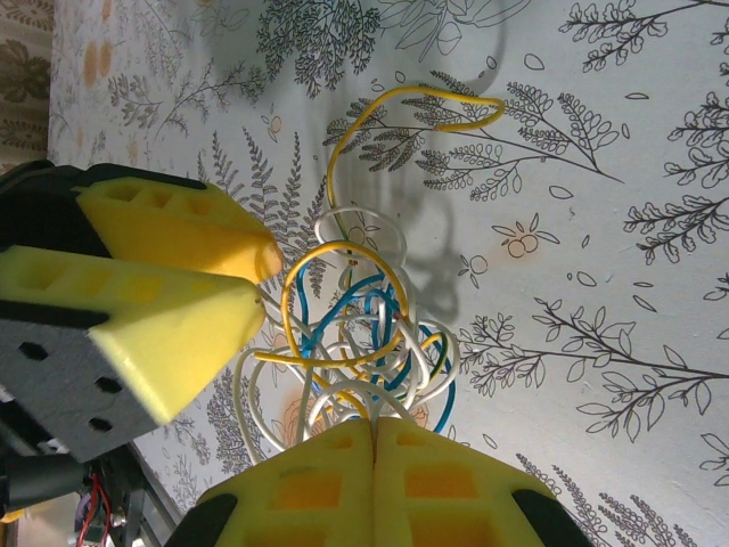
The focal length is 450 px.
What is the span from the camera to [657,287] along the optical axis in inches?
4.02

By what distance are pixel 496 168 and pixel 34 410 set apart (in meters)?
0.14

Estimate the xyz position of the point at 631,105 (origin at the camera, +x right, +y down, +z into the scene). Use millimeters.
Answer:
(63, -40, 105)

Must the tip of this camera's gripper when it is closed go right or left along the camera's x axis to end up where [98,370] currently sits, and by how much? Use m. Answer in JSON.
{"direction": "left", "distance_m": 0.063}

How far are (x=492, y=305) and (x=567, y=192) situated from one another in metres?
0.04

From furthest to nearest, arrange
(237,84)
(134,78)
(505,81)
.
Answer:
(134,78), (237,84), (505,81)

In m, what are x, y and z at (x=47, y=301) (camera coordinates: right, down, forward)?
(-0.073, 0.006, 0.100)

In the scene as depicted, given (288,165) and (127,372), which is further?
(288,165)

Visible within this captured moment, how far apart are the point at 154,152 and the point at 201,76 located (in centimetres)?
7.3

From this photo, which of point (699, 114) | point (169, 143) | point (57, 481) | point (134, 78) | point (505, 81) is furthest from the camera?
point (57, 481)

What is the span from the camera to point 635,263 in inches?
4.15

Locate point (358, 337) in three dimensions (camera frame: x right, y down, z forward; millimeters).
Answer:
(-3, 24, 163)

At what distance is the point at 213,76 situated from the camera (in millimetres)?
239

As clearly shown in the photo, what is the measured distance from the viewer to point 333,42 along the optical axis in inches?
6.90

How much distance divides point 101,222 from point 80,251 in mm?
15

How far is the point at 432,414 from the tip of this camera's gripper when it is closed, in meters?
0.06

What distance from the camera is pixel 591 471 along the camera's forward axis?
0.11m

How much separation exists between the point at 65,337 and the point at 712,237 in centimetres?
14.2

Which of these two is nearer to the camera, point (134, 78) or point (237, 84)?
point (237, 84)

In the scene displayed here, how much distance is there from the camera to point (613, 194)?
0.11 m

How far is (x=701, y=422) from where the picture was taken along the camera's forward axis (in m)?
0.10

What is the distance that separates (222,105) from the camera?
233 millimetres

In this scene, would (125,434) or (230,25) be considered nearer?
(125,434)

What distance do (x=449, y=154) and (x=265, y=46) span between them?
0.12 meters

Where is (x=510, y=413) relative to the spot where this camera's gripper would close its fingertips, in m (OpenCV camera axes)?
(0.040, 0.005, 0.034)

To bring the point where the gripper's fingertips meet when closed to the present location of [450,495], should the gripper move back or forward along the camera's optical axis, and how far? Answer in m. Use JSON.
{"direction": "back", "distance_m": 0.021}

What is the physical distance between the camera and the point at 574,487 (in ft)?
0.38
